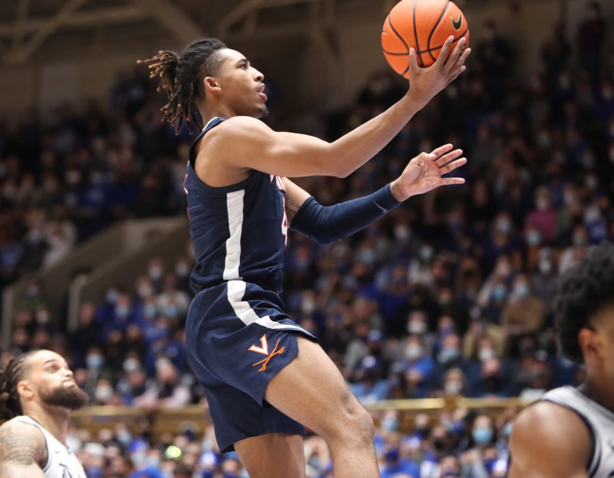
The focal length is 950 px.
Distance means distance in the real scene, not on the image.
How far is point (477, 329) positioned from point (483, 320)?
46cm

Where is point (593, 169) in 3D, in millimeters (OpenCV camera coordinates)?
(4181, -1010, 13874)

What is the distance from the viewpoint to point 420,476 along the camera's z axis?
8934 mm

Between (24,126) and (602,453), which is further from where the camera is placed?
(24,126)

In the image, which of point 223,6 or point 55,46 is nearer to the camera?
point 223,6

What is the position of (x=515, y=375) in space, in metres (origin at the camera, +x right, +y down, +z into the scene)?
(2.34, 1.54, 10.70)

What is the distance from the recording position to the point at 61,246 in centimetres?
1944

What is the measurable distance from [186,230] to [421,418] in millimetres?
9870

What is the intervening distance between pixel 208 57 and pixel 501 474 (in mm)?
5236

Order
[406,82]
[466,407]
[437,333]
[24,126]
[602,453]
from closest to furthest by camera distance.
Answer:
[602,453] → [466,407] → [437,333] → [406,82] → [24,126]

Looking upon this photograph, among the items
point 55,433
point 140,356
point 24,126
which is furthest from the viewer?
point 24,126

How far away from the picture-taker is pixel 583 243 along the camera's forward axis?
40.1 ft

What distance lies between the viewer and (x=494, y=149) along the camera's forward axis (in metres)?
15.3

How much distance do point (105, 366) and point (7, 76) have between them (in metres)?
12.6

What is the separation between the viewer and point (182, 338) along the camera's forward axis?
1413cm

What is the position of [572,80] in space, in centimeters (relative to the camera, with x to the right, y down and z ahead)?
(458, -273, 1640)

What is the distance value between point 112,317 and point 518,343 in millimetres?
7859

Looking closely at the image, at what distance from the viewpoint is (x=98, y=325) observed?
1632 cm

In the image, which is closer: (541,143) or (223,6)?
(541,143)

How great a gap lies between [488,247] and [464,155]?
105 inches

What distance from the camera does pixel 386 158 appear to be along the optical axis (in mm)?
16396

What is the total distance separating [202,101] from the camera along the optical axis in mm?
4271

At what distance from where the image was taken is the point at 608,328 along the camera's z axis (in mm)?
2606
